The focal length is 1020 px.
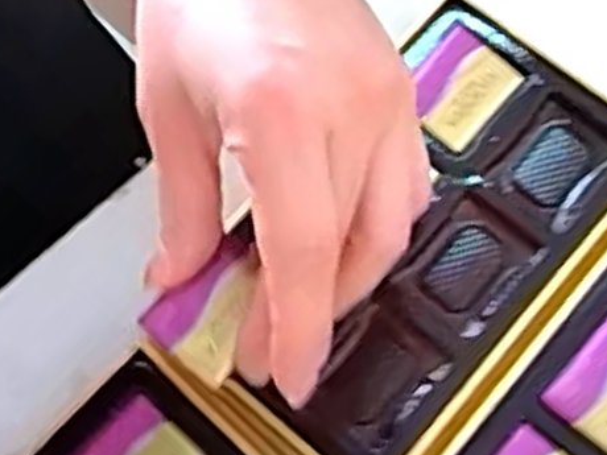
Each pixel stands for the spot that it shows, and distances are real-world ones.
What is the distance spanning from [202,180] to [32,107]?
0.735 ft

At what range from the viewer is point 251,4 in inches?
10.27

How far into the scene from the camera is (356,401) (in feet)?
1.095

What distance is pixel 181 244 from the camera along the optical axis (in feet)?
0.971

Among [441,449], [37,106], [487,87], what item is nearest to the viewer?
[441,449]

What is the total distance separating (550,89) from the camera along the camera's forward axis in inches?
14.13

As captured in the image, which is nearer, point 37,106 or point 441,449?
point 441,449

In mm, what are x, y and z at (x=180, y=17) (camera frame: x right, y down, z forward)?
(-32, -54, 266)

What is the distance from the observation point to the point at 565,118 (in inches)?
14.03

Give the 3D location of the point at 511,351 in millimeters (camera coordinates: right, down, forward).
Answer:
(69, 41, 335)

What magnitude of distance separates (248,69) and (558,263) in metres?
0.146

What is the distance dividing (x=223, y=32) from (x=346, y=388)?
0.435 feet

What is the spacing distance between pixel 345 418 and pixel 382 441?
14 mm

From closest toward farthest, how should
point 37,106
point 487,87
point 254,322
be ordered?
point 254,322
point 487,87
point 37,106

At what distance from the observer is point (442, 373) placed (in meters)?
0.335

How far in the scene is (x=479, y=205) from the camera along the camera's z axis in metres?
0.351

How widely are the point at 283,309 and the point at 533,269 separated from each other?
0.116m

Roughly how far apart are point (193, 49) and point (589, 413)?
17.0 centimetres

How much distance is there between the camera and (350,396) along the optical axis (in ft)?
1.097

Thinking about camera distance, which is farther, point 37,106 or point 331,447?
point 37,106

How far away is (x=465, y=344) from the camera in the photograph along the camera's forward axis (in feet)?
1.108

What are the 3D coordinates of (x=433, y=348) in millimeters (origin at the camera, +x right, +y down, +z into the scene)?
(43, 40, 338)

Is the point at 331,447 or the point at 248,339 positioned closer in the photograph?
the point at 248,339
